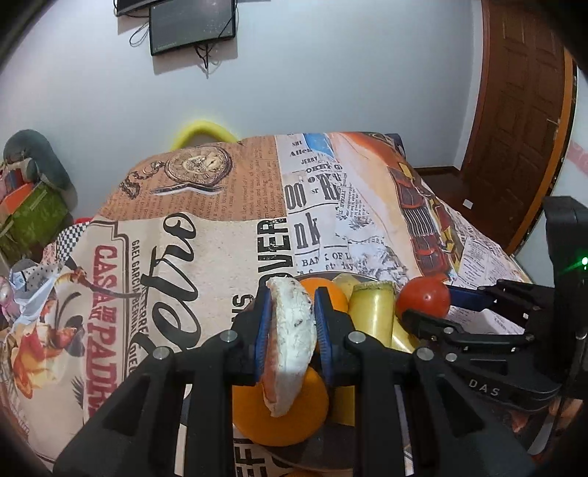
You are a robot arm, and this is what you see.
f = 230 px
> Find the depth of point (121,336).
17.4 centimeters
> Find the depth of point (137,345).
16.0 centimeters
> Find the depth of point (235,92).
92.1 centimeters
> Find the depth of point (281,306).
10.6 centimeters
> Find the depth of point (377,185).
34.4 centimeters
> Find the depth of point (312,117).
112.6 centimeters
